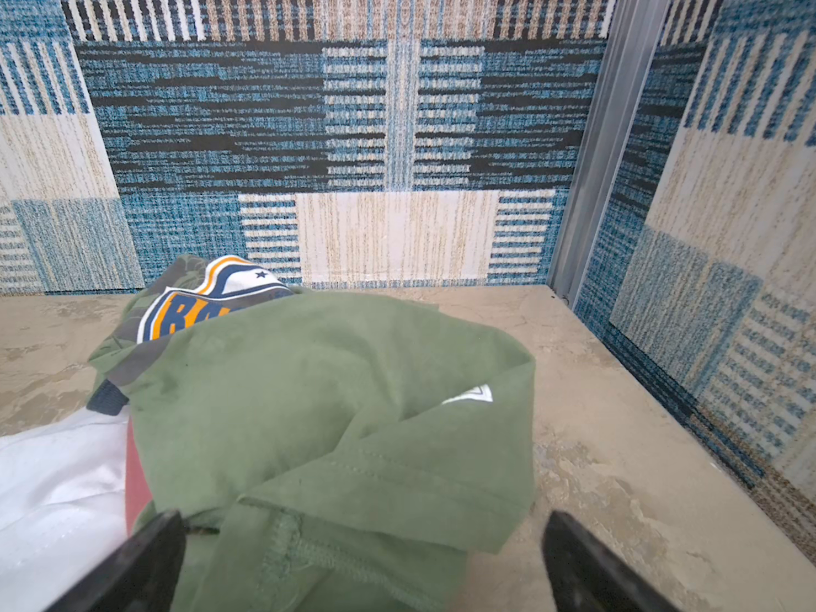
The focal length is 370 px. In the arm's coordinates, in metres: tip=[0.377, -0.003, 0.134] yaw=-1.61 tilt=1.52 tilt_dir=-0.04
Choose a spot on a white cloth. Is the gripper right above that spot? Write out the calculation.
White cloth: pixel (28, 518)
Spot straight below the gripper: below the image
Error right in the image ≈ -0.156 m
Error up in the image ≈ 0.054 m
Image right, in the arm's axes = (cos(yaw), sin(yaw)) = (cos(-1.61), sin(-1.61)) = (-0.039, -0.999)
Image up, in the arm's axes = (-sin(yaw), cos(yaw)) = (0.999, -0.039)
Move = error right × image right + error up × image up = -0.156 × (-0.039, -0.999) + 0.054 × (0.999, -0.039) = (0.060, 0.154) m
New position = tip + move = (0.377, -0.003) + (0.060, 0.154) = (0.437, 0.151) m
Length of the move = √(0.060² + 0.154²) = 0.165 m
Lined up (within 0.02 m)? 0.165 ≥ 0.02, so no
